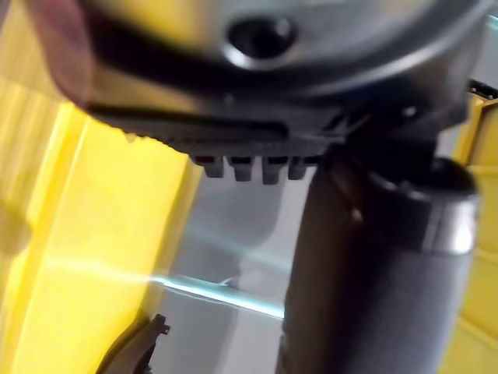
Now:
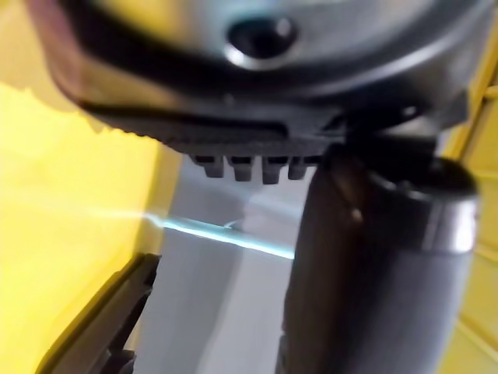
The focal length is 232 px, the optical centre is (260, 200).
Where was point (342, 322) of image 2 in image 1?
on the gripper
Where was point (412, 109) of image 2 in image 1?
on the gripper
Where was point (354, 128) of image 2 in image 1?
on the gripper
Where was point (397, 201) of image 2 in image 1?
on the gripper
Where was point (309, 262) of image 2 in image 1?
on the gripper
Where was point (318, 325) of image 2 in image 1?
on the gripper
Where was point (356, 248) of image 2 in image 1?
on the gripper
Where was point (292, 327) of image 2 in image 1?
on the gripper
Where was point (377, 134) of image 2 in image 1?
on the gripper
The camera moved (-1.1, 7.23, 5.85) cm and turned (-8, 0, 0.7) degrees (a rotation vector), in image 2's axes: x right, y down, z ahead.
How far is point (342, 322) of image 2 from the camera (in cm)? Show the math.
In image 1: it moves with the camera, so can't triangulate
Depth ≈ 5.6 cm
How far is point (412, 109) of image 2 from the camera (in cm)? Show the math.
In image 1: it moves with the camera, so can't triangulate
Depth ≈ 5.1 cm
